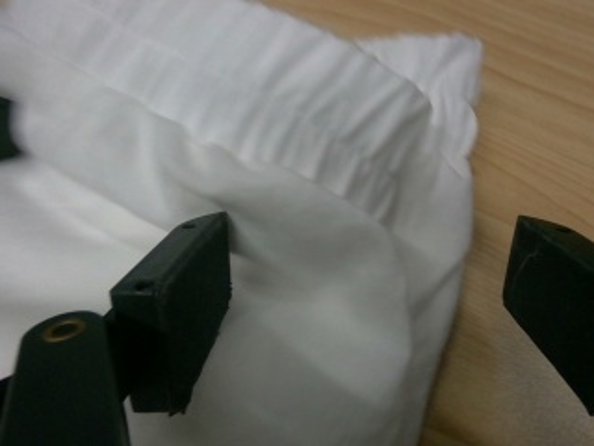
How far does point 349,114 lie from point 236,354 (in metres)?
0.076

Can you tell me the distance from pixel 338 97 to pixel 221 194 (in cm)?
4.7

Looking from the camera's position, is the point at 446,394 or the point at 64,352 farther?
the point at 446,394

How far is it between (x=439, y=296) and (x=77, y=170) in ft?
0.390

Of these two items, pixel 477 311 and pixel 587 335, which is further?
pixel 477 311

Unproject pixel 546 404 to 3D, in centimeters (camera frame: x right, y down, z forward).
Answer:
(6.6, 4.8, 10.0)

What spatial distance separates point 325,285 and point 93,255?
2.89 inches

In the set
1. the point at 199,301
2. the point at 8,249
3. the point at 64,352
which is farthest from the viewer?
the point at 8,249

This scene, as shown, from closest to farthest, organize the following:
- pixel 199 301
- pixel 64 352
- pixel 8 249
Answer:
pixel 64 352 → pixel 199 301 → pixel 8 249

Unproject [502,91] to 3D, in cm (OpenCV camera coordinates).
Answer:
(8.1, -5.1, 15.2)

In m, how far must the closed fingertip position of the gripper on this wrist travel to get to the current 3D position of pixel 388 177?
0.022

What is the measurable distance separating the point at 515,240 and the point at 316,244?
48 mm

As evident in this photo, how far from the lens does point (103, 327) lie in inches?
2.48

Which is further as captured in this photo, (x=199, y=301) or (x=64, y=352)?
(x=199, y=301)

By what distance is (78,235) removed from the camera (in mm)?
130

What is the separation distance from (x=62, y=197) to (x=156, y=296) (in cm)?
9.2

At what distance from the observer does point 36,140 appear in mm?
142

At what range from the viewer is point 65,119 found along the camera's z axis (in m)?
0.143

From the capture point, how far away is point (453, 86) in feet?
0.469

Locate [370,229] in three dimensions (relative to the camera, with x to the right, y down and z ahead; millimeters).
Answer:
(19, 2, 103)

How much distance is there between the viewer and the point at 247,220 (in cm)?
11.0

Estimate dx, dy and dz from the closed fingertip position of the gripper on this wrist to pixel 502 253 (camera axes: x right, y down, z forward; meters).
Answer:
(0.044, 0.003, 0.005)

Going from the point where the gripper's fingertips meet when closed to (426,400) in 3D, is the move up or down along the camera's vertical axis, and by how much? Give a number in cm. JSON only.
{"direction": "down", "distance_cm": 3.6}

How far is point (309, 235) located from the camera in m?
0.105

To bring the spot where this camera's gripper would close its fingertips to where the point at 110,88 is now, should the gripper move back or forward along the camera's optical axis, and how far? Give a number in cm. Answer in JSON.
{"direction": "forward", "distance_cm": 3.8}

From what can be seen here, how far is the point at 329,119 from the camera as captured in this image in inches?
4.85

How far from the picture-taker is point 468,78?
146 millimetres
